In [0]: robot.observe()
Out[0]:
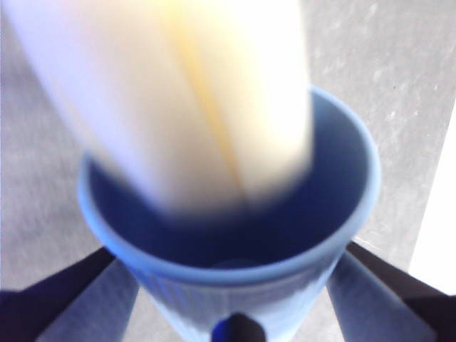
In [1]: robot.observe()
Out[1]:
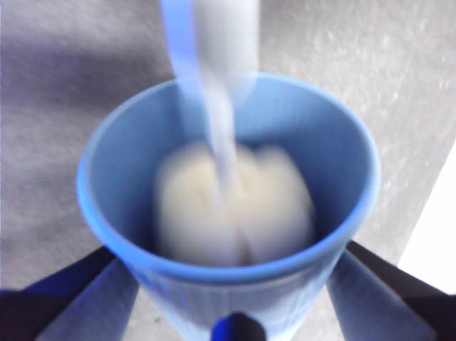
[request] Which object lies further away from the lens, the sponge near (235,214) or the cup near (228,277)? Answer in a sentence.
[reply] The sponge is farther.
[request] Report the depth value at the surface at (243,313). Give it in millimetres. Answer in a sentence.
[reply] I'd say 73 mm.
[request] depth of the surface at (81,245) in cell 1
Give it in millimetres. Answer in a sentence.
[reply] I'd say 167 mm.
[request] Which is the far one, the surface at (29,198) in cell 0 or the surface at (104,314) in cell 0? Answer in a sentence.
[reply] The surface at (29,198) in cell 0 is the more distant one.
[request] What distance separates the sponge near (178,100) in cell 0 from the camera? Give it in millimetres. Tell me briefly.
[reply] 144 mm or so.
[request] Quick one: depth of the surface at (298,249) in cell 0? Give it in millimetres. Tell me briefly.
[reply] 131 mm or so.
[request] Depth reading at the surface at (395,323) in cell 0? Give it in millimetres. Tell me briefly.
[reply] 81 mm.
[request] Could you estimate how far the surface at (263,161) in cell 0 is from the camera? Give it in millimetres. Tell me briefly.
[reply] About 129 mm.
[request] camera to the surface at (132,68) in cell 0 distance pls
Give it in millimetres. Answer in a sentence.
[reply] The camera is 154 mm from the surface at (132,68) in cell 0.
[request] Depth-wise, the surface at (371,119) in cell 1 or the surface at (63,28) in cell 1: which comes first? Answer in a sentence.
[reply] The closer one is the surface at (63,28) in cell 1.
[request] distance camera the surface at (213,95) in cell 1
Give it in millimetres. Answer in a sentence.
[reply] It's 111 mm away.
